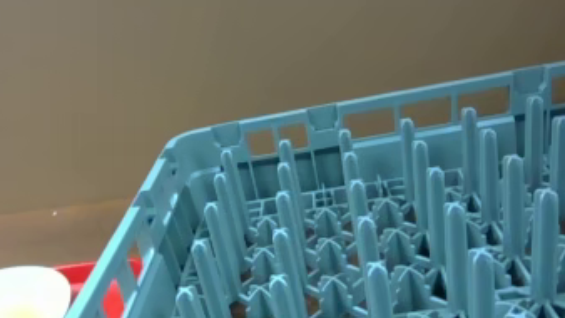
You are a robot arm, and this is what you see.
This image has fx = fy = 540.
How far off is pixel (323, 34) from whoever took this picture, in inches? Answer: 23.4 in
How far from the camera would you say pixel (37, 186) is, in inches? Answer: 26.8 in
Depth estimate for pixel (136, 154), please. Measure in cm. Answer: 65.6 cm
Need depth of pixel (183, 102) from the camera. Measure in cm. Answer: 63.0 cm
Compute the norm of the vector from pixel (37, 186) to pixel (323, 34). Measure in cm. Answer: 40.5 cm
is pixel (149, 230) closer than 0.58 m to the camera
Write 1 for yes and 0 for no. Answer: 1
